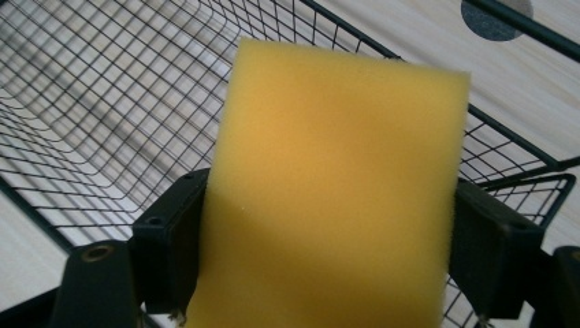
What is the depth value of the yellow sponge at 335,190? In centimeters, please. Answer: Approx. 7.8 cm.
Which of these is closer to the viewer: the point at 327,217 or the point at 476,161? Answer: The point at 327,217.
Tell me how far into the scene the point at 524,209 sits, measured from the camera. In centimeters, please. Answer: Approx. 18.6 cm.
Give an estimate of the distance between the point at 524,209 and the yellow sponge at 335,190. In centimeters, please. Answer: Approx. 17.5 cm.
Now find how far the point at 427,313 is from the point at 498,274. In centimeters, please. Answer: Approx. 2.1 cm.
